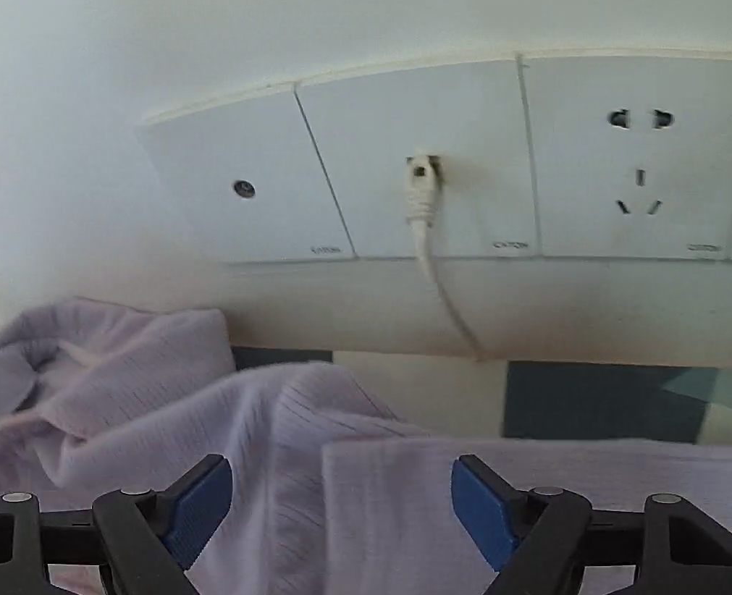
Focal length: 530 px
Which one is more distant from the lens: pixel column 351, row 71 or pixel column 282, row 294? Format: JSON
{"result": "pixel column 282, row 294"}
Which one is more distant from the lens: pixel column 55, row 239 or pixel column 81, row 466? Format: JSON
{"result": "pixel column 55, row 239"}
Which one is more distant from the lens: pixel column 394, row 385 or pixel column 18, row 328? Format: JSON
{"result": "pixel column 18, row 328"}
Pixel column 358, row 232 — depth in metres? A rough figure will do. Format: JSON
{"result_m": 0.27}
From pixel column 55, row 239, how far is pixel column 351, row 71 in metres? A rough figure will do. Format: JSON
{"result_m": 0.26}
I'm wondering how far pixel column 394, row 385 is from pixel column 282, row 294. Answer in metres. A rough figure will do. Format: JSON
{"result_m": 0.09}
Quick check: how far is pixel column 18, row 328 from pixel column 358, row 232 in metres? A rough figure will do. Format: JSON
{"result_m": 0.26}
